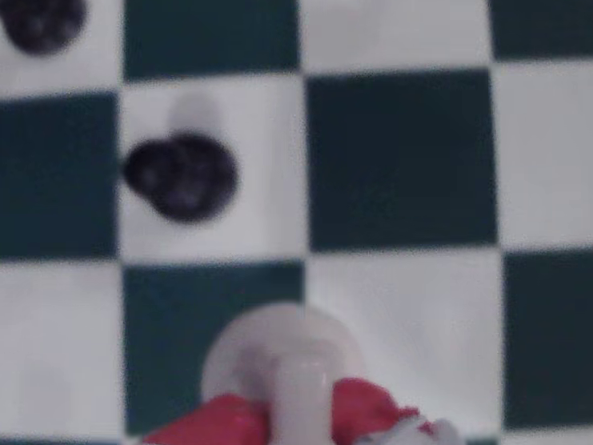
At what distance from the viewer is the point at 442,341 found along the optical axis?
7.22 inches

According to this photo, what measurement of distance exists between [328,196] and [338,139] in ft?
0.036

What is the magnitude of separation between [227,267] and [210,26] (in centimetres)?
4.8

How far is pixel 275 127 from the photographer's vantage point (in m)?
0.190

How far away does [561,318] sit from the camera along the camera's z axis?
0.593 feet

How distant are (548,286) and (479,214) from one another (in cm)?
1.9

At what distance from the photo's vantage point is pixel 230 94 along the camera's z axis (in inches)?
7.53

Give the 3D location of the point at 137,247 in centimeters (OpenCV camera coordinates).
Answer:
(-3.1, 0.5, 19.2)

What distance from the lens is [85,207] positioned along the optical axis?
0.194 meters

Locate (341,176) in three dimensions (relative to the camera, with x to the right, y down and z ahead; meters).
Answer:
(0.008, -0.009, 0.188)

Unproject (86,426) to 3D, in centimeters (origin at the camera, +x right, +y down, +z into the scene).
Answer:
(-4.1, 4.1, 19.1)

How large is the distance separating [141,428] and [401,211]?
6.6cm

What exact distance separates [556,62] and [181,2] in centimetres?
7.5

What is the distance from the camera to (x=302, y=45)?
0.190 meters

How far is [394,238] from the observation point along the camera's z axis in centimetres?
18.6

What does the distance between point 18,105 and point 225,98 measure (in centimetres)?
4.4

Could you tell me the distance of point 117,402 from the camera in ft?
0.625

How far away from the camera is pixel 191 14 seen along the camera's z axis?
0.634 ft
